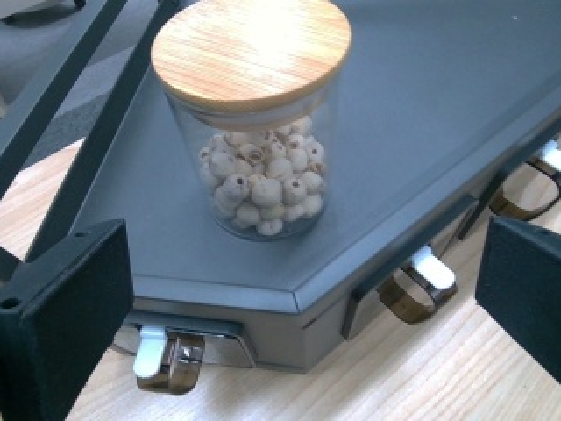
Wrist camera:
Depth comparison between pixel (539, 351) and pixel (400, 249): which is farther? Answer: pixel (400, 249)
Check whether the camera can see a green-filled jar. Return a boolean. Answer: false
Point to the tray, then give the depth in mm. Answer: (433, 113), 220 millimetres
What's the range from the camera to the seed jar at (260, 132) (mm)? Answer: 135
